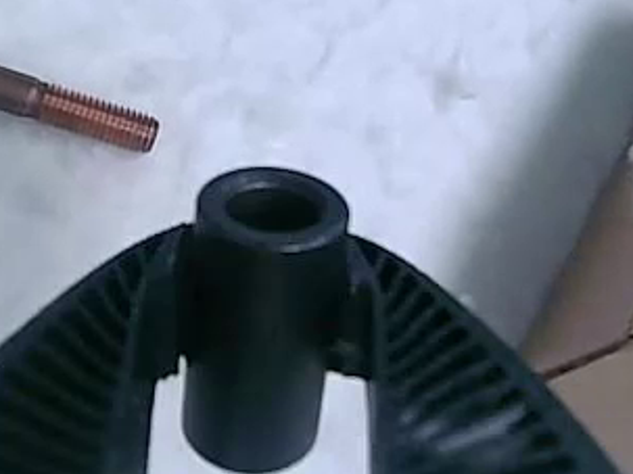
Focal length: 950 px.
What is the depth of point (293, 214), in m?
0.131
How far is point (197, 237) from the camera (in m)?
0.122
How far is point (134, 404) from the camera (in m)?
0.101
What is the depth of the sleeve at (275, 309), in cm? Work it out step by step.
Actual span ~ 4.1 cm
Edge pixels: (275, 170), (275, 470)
Span in the image = 470 - 170 = 300 px
Depth = focal length * actual span / span in the image = 950 * 4.1 / 300 = 13.0 cm
